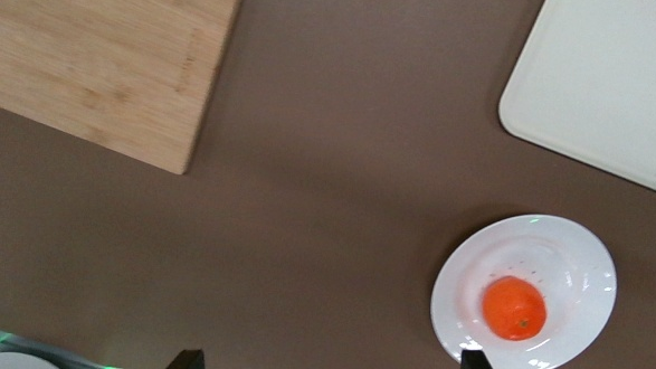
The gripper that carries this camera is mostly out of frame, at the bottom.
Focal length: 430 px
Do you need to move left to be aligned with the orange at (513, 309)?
no
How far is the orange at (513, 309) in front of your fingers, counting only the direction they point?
337mm
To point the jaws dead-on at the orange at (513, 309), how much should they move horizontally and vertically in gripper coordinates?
189mm right / 102mm down
